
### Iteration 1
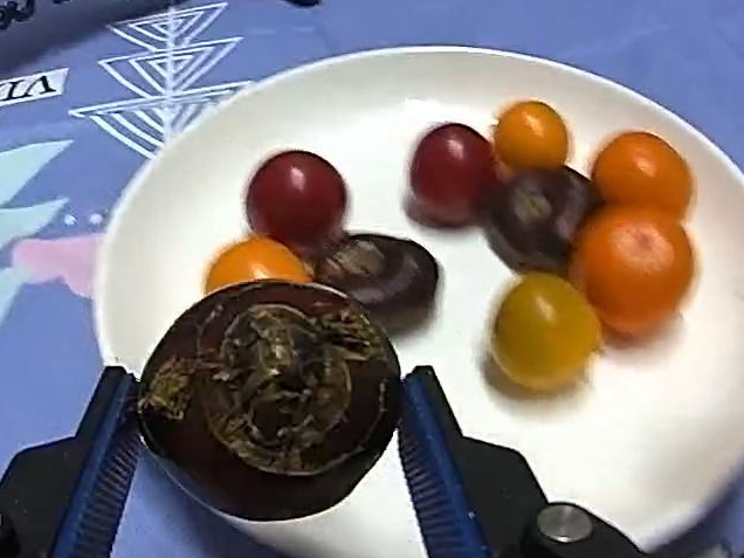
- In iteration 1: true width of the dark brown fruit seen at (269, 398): 39mm.

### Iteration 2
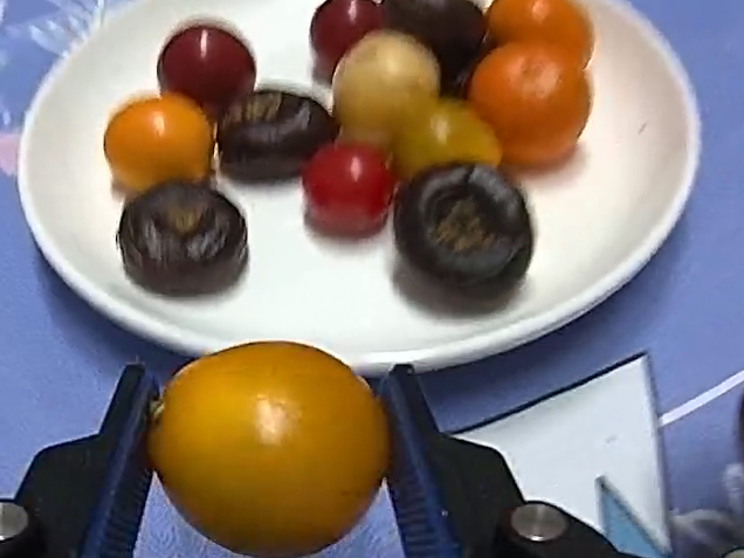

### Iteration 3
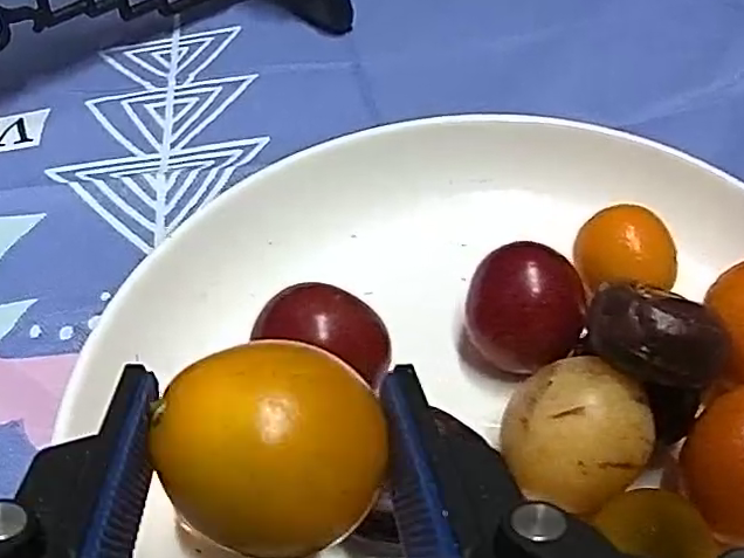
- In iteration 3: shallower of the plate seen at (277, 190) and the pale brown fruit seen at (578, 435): The pale brown fruit.
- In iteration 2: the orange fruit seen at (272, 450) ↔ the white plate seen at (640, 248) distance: 135mm.
